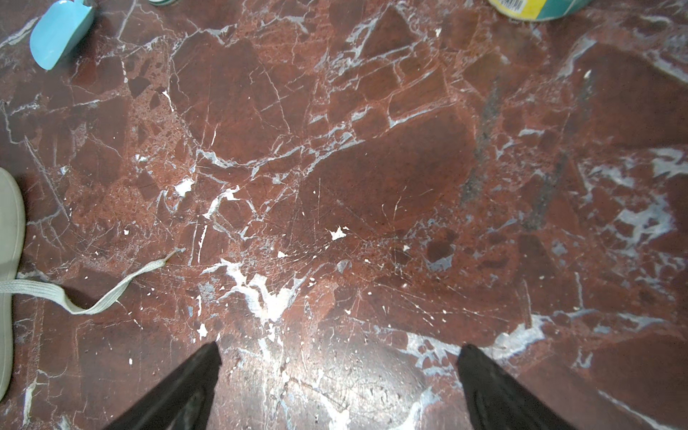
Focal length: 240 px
Q: Robot, is the sneaker near <53, 294> under 20 cm from your finger tips? Write 1 for yes and 0 for no.
A: 0
